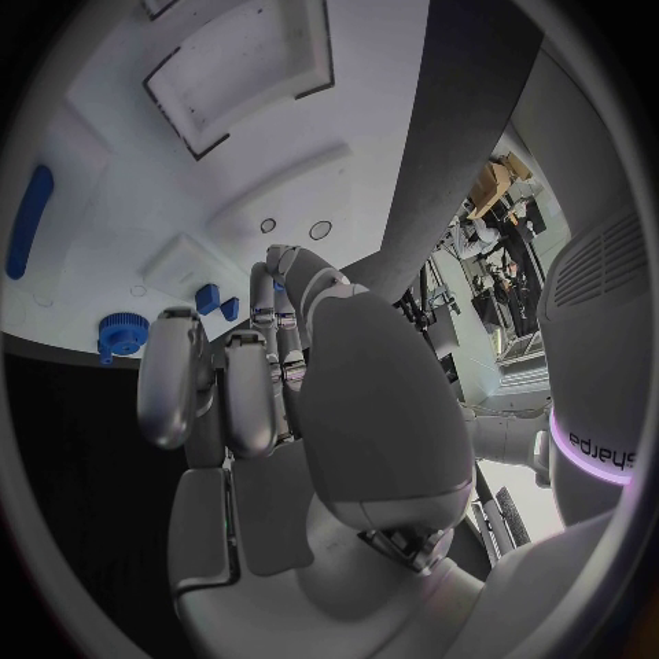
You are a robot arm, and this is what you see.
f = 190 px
How far from the camera would you say the point at (169, 293) is? Roughly is fine. Answer in a sentence. -> The camera is 13 cm from the point at (169, 293).
Could you check if the point at (315, 243) is closer to the camera than 9 cm? -> No
Please give distance of the point at (343, 207) from the point at (169, 293). Roughly is fine. Answer in a sentence. -> My estimate is 17 cm.
Estimate how far from the lens the point at (343, 207) is. Roughly is fine. Answer in a sentence. -> It's about 15 cm away.
Is the point at (438, 221) or is the point at (387, 158) the farther one from the camera? Answer in a sentence. -> It would be the point at (438, 221).
is the point at (364, 170) further away than 20 cm from cam -> No
What distance is the point at (331, 234) from the camera at? Roughly is fine. Answer in a sentence. -> It's about 17 cm away.
what is distance between the point at (315, 243) and the point at (364, 170)
Roughly is fine. Answer in a sentence. -> I'd say 7 cm.
